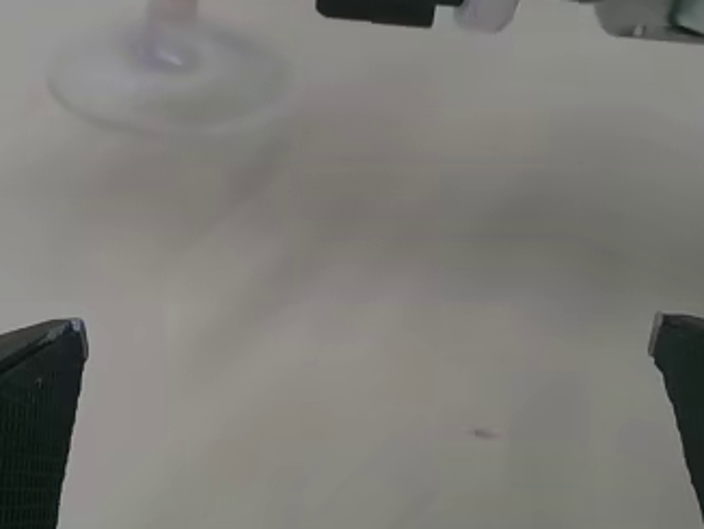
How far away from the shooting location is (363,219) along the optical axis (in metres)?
0.31

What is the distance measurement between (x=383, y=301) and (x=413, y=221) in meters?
0.05

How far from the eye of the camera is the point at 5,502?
73mm

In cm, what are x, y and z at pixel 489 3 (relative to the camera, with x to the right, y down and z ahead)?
(3.0, -5.8, 19.1)

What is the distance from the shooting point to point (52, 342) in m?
0.09

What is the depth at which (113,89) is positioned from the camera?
0.37 m

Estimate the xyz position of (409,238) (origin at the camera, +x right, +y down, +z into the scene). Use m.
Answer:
(0.020, -0.009, 0.304)

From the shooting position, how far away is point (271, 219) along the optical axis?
30.6cm

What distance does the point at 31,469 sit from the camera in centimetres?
8.1

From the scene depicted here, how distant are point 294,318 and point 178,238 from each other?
0.181ft

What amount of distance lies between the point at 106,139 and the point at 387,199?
115 mm

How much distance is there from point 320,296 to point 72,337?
180 millimetres

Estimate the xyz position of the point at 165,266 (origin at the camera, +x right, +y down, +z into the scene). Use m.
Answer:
(-0.062, 0.001, 0.279)

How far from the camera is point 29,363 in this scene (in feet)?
0.27

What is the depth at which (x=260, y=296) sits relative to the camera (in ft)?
0.89

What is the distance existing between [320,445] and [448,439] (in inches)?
1.38

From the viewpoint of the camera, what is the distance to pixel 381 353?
0.848ft
